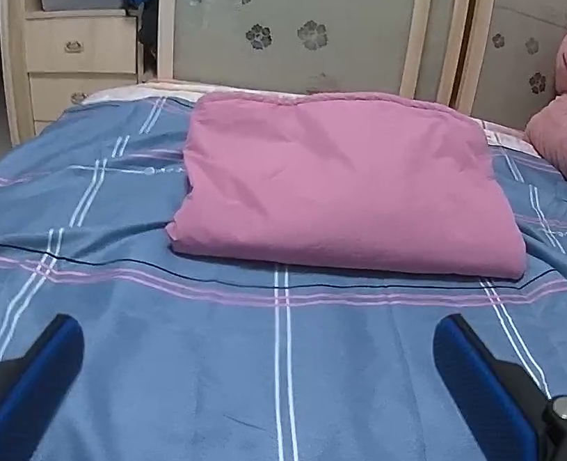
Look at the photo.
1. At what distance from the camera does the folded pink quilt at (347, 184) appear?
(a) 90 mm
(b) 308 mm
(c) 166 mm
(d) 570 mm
(d)
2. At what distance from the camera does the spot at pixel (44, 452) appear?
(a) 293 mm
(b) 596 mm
(a)
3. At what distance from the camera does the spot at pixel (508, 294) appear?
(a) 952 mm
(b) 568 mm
(b)
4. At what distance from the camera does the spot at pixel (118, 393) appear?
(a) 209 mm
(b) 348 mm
(b)
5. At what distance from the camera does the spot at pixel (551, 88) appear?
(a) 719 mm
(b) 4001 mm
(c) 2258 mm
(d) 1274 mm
(d)
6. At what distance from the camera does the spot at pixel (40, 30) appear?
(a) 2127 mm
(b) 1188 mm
(b)
